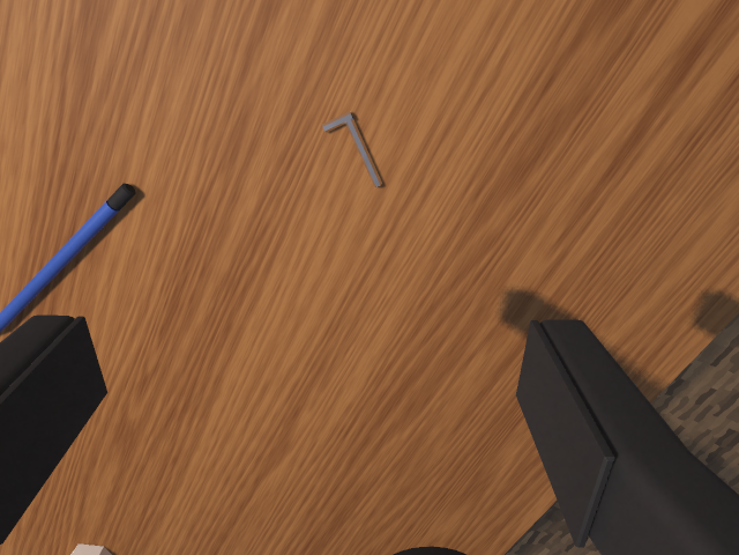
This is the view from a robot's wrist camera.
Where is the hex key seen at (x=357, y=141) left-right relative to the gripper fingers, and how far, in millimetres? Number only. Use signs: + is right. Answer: 6
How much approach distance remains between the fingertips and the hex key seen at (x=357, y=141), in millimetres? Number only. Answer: 153
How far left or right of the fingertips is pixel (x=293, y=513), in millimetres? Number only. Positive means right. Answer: -41
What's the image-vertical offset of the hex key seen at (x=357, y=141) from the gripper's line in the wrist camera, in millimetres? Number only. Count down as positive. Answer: -6
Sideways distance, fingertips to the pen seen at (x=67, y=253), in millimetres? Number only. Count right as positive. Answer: -143
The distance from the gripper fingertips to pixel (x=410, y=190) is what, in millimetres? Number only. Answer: 159
